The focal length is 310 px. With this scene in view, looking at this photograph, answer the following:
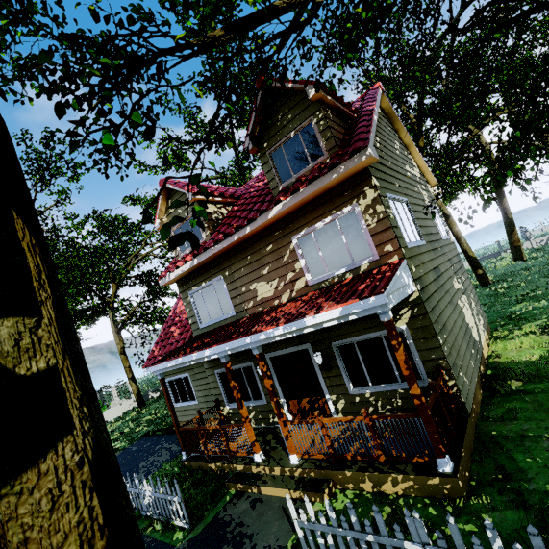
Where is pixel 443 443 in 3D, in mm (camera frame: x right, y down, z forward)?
(2933, 2934, 5295)

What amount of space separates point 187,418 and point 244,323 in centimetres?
819

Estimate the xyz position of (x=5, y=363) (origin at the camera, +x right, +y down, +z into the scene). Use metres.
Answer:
(-1.78, 0.59, 2.01)

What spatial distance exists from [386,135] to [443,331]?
6.37m

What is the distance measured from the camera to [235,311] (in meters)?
10.0

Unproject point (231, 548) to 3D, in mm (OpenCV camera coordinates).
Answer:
(-807, 5122, 5640)

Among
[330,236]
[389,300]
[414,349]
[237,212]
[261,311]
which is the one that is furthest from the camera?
[237,212]

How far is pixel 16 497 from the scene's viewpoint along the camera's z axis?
1811 millimetres

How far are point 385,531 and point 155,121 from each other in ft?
22.7

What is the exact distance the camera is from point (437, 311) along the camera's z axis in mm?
7256

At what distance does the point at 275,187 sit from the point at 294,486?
23.5 ft

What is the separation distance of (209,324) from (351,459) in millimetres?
6449

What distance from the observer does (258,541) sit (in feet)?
18.2

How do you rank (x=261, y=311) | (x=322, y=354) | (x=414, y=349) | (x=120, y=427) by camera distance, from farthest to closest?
(x=120, y=427), (x=261, y=311), (x=322, y=354), (x=414, y=349)

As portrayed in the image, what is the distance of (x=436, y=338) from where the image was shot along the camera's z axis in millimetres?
6554

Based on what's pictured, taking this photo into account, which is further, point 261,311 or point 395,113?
point 395,113

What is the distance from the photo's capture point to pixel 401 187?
8926 millimetres

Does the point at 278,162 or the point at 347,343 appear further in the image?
the point at 278,162

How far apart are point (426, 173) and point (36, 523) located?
14617mm

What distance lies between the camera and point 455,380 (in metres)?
6.45

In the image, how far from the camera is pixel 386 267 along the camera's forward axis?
653 cm

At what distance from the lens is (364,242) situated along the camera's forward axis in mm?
7260

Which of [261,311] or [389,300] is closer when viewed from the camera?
[389,300]
